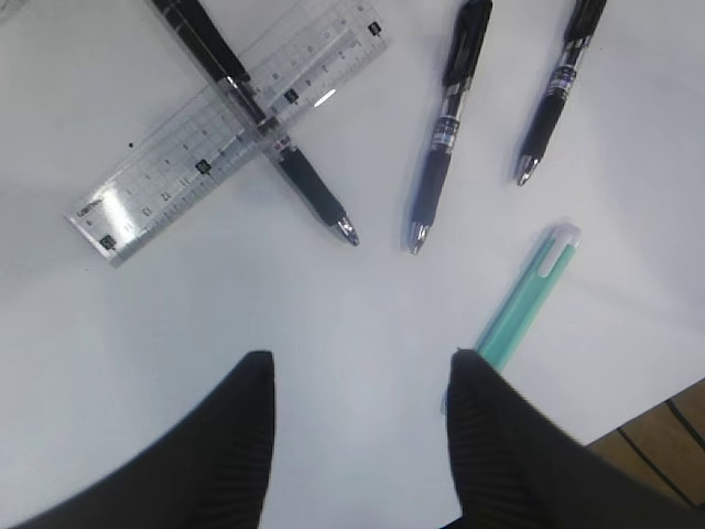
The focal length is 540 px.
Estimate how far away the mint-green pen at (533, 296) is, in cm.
28.6
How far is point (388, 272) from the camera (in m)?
0.276
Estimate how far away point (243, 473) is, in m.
0.091
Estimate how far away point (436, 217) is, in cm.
28.6
